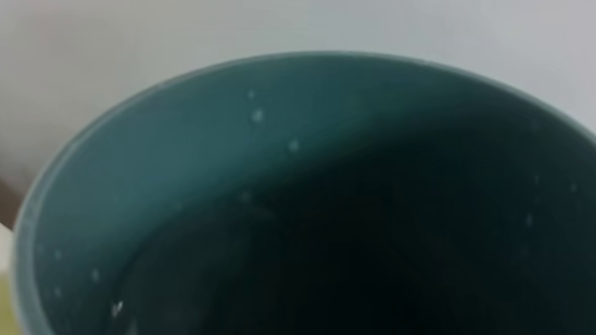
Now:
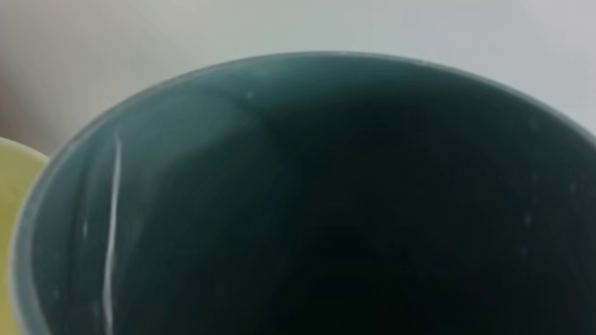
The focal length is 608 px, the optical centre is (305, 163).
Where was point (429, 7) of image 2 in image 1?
[390, 40]
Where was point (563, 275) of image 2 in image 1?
on the gripper
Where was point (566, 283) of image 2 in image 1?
on the gripper
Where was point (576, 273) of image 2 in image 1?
on the gripper
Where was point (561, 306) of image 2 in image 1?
on the gripper
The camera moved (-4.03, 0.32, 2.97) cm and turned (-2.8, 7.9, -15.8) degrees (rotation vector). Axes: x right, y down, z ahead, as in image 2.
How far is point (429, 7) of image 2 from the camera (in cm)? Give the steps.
In image 1: (390, 40)
Lens distortion: small
Corrected for the turn = (390, 40) rotated by (2.8, -7.9, 15.8) degrees = (341, 27)
Disparity in x = 341 − 429 = -88 px
Pixels from centre = 341 − 305 = 36 px
Depth = (focal length × move right − pixels from centre × move ahead) ÷ disparity = (608 × (-4.03) − 36 × 2.97) ÷ (-88) = (-2450.24 − 106.92) ÷ (-88) = -2557.16 ÷ (-88) = 29.1 cm
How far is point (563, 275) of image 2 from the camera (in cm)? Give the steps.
In image 1: it moves with the camera, so can't triangulate
Depth by eye ≈ 10.9 cm
